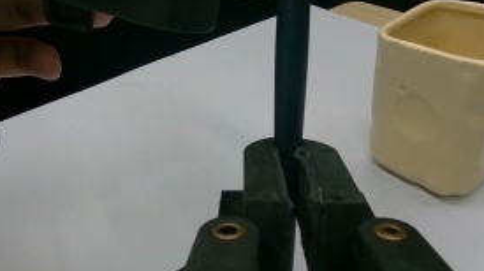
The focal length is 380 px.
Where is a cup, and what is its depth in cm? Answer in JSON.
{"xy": [465, 71], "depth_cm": 20.5}
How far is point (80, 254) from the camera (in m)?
0.274
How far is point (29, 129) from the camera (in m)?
0.419
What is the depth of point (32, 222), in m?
0.306
